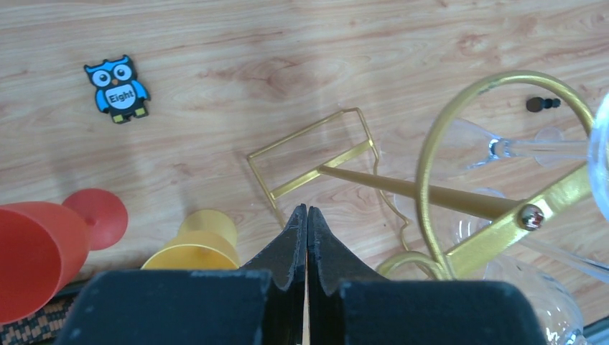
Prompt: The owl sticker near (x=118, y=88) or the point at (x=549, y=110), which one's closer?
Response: the owl sticker near (x=118, y=88)

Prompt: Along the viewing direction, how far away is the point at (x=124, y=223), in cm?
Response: 37.9 centimeters

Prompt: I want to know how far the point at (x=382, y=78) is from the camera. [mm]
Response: 447 millimeters

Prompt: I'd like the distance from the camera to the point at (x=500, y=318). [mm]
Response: 31 millimeters

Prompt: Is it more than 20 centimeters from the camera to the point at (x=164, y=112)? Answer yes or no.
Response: yes

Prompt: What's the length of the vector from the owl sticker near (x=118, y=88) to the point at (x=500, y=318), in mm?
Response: 414 millimeters

